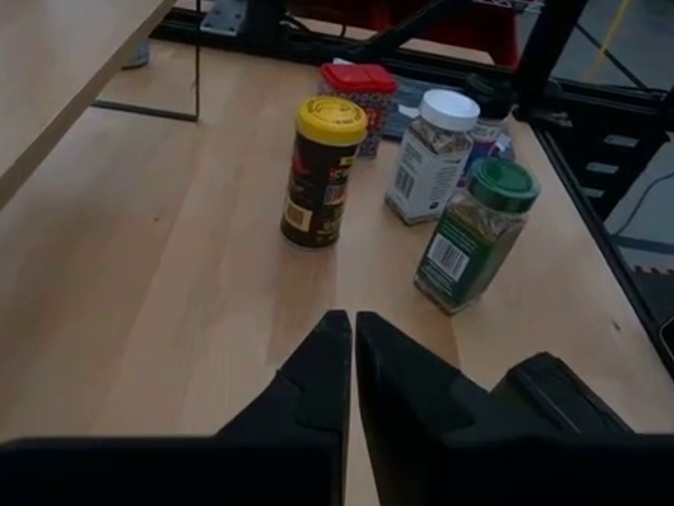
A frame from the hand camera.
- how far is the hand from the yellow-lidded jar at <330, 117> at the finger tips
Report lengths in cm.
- Around 24.2 cm.
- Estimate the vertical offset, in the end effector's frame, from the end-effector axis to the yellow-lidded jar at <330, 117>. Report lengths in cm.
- 2.7 cm up.
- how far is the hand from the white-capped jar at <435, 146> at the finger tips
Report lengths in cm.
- Around 30.2 cm.
